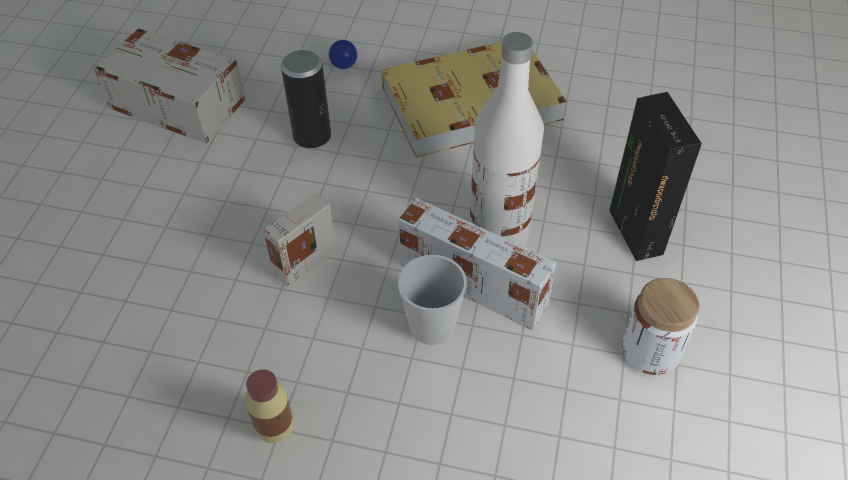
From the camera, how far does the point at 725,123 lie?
1217 mm

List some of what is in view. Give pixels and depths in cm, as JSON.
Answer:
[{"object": "book", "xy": [457, 96], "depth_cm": 120.4}, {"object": "jar", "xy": [660, 326], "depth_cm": 89.3}]

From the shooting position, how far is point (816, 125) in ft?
3.98

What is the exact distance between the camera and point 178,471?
0.90 meters

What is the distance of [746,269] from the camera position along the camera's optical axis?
1.06 meters

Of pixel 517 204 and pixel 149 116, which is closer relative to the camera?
pixel 517 204

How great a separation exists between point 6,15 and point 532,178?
92.9 centimetres

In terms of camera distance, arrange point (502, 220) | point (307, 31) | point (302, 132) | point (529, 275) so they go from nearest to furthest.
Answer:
1. point (529, 275)
2. point (502, 220)
3. point (302, 132)
4. point (307, 31)

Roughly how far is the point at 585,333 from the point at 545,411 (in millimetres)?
114

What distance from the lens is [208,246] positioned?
1085mm

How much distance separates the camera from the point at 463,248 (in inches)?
38.09

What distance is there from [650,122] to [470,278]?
0.868 feet

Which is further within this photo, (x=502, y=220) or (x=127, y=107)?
(x=127, y=107)

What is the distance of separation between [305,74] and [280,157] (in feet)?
0.46

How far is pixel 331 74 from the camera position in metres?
1.29

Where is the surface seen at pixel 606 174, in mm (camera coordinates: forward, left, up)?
(1157, -244, 87)

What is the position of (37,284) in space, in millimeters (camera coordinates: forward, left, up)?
(1049, 468, -54)

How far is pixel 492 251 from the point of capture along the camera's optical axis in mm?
965
